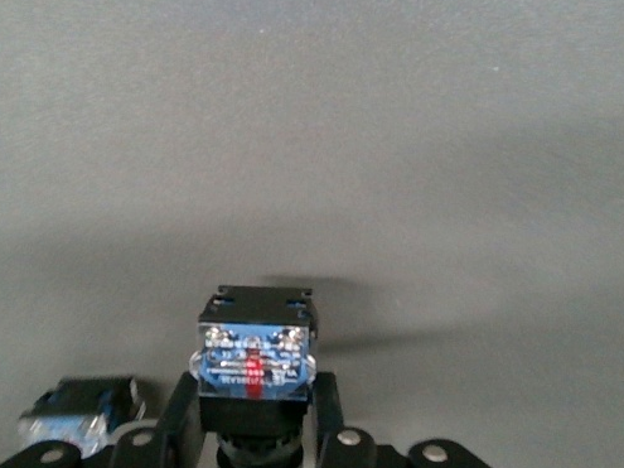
- farther from lens, pixel (319, 64) or pixel (18, 321): Pixel (18, 321).
- spatial distance pixel (223, 27) to the orange-yellow-capped black-blue push-button @ (255, 366): 11.0 cm.
- depth of the orange-yellow-capped black-blue push-button @ (255, 366): 14.5 cm.
